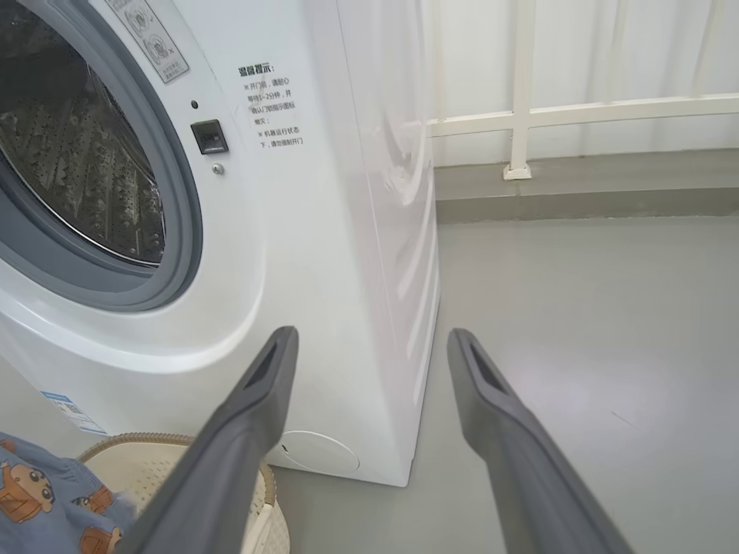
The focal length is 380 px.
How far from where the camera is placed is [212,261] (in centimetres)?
33.2

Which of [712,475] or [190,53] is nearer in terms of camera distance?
[190,53]

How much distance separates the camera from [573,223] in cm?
91.0

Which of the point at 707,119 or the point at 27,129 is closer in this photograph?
the point at 27,129

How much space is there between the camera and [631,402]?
52.7 cm

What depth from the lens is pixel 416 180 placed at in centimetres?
46.3

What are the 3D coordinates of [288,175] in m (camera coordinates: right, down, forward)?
(-0.052, -0.065, 0.243)

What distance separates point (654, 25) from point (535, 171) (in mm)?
386

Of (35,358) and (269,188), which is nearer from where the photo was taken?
(269,188)

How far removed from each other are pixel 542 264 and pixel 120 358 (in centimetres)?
76.9

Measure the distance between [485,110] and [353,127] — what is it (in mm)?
827

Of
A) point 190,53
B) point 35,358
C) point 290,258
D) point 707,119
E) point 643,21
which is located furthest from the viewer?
point 707,119

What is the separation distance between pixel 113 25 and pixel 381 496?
0.54 metres

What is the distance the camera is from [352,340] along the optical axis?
0.32 metres

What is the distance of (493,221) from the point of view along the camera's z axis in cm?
97.0

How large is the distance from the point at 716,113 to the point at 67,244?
49.93 inches

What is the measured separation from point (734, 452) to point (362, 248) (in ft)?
1.75

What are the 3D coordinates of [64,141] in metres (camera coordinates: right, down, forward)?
(-0.411, -0.182, 0.488)

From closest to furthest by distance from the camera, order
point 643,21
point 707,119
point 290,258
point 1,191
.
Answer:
point 290,258
point 1,191
point 643,21
point 707,119

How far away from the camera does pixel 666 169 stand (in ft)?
3.00

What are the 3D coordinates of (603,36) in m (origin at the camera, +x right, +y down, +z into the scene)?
(0.522, -0.537, 0.829)

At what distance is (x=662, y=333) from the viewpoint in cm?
61.4

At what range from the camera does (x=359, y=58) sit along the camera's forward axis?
0.25 meters
